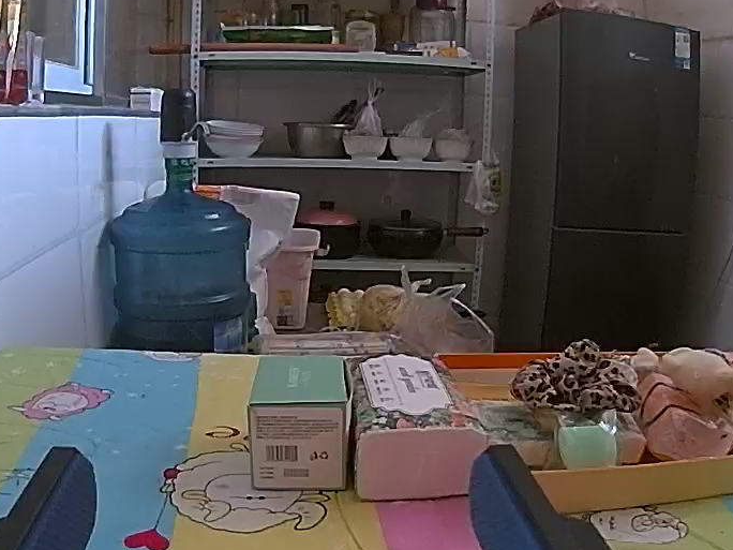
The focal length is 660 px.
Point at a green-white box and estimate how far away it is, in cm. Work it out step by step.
Pixel: (296, 416)
Opposite edges: (249, 422), (349, 422)
Size in the image = 349 - 249 = 100 px
Real size ≈ 6.6 cm
Distance from the camera = focal length × real size / size in the image = 660 × 6.6 / 100 = 43.6 cm
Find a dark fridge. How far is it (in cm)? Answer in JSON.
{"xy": [606, 87], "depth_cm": 188.1}
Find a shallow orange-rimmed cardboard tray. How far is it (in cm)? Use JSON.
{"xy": [481, 377], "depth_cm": 60.2}
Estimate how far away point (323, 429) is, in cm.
42.2
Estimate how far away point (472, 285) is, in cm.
225.4
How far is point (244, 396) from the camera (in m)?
0.59
